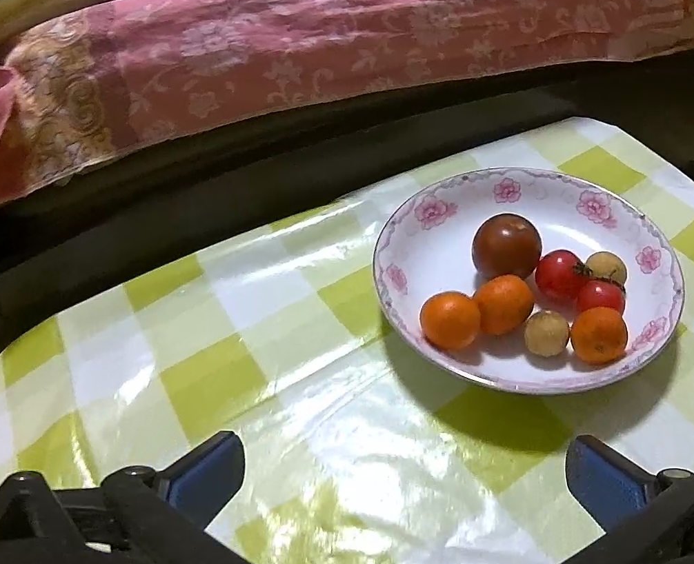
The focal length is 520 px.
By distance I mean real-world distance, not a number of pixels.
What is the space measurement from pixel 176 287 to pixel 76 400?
10.2cm

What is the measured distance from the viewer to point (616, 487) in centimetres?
9.7

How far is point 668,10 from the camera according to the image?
40.1 cm

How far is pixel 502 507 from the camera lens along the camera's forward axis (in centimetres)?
21.3

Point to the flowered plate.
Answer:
(528, 281)

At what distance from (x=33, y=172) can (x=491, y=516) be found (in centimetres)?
34.7

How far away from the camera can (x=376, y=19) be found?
0.34 m

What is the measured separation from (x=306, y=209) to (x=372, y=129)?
0.254 feet

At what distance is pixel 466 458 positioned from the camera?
234 millimetres

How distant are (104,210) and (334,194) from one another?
0.17 m

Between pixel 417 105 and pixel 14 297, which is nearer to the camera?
pixel 14 297

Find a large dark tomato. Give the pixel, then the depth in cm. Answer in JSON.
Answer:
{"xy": [506, 241], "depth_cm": 28.0}

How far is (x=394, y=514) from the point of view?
0.22 m

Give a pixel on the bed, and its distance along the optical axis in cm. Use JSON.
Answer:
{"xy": [401, 12], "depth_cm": 33.8}

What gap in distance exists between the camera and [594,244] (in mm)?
311

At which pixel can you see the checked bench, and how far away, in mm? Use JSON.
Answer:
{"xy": [263, 393], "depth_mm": 276}

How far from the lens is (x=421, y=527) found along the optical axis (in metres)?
0.21

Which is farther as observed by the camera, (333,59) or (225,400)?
(333,59)

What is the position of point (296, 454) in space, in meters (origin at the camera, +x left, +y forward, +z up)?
(0.026, 0.247, -0.086)

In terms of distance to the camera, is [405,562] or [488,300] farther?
[488,300]

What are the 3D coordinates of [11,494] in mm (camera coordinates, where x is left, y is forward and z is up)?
(64, 74, -37)
